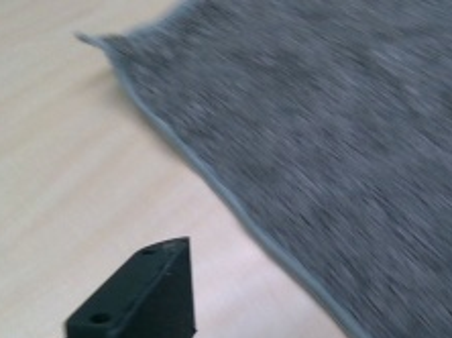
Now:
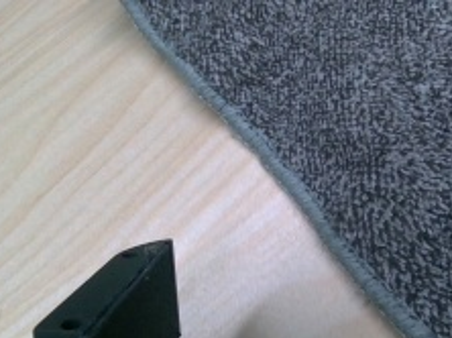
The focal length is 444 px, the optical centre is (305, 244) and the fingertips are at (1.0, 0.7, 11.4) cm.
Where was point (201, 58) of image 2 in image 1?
[173, 118]
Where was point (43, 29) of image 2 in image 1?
[54, 103]
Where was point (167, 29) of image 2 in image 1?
[149, 99]
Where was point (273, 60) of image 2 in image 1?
[220, 123]
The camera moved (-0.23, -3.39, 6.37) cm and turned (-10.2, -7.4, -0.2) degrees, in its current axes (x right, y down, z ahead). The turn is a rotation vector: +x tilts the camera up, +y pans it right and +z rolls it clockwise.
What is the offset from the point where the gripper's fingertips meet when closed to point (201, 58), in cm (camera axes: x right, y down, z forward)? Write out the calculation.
In image 1: (173, 118)
Lens distortion: small
With the camera's turn undone = (173, 118) rotated by (10.2, 7.4, 0.2) degrees = (227, 32)
Shift in x = 227 - 201 = 26 px
Pixels from centre = 227 - 305 = -78 px
Depth = (focal length × move right - pixels from centre × move ahead) / shift = (444 × (-0.23) - (-78) × 6.37) / 26 = (-102.12 - (-496.86)) / 26 = 394.74 / 26 = 15.2 cm
Right of the camera = (x - centre x) × depth / focal length = (201 - 305) × 15.2 / 444 = -3.6 cm
Down from the camera = (y - centre y) × depth / focal length = (58 - 244) × 15.2 / 444 = -6.4 cm
Offset = (right, down, depth) - fingertips = (-3.6, -6.4, 15.2) - (1.0, 0.7, 11.4) = (-4.6, -7.1, 3.8) cm
Between the fingers? no
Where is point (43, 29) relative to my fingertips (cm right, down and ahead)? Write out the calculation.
In image 1: (54, 103)
Lens distortion: small
With the camera's turn undone = (54, 103) rotated by (10.2, 7.4, 0.2) degrees = (110, 21)
Shift in x = 110 - 43 = 67 px
Pixels from centre = 110 - 305 = -195 px
Depth = (focal length × move right - pixels from centre × move ahead) / shift = (444 × (-0.23) - (-195) × 6.37) / 67 = (-102.12 - (-1242.15)) / 67 = 1140.03 / 67 = 17.0 cm
Right of the camera ≈ -10.2 cm
Down from the camera ≈ -8.4 cm
Offset = (right, down, depth) - fingertips = (-10.2, -8.4, 17.0) - (1.0, 0.7, 11.4) = (-11.2, -9.1, 5.6) cm
Between the fingers? no
